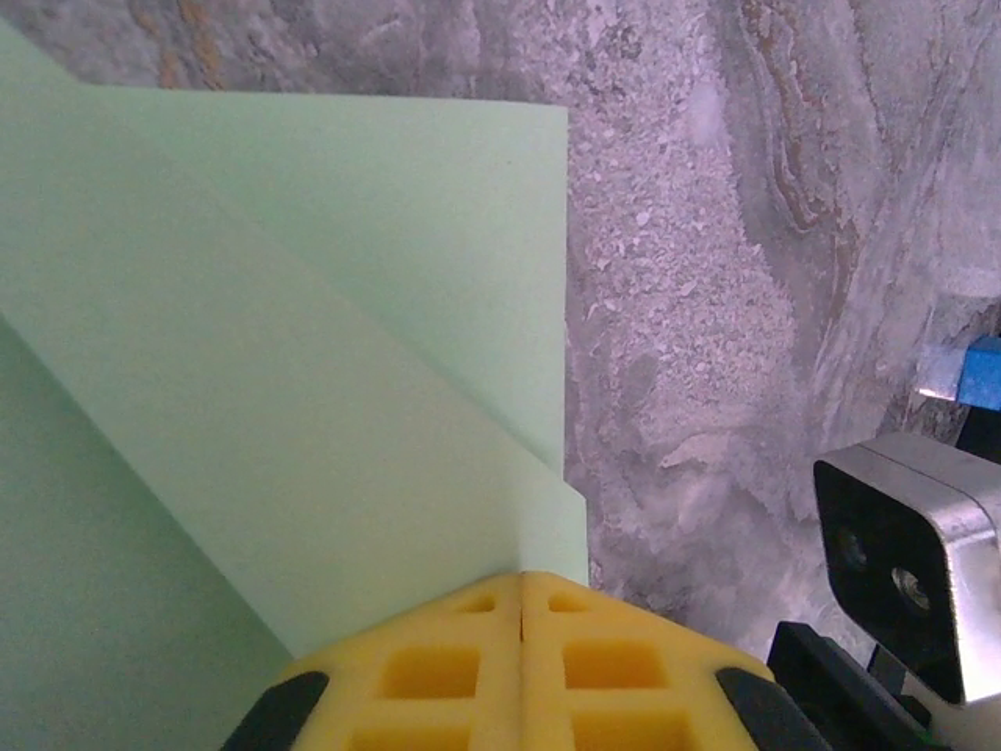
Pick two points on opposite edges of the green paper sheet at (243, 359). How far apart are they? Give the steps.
Real size ≈ 2.5 cm
Endpoints: (142, 476), (317, 274)
Apparent size = √((317 − 142)² + (476 − 274)²) = 267 px
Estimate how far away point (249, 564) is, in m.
0.06
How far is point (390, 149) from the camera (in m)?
0.07
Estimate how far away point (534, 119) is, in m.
0.09
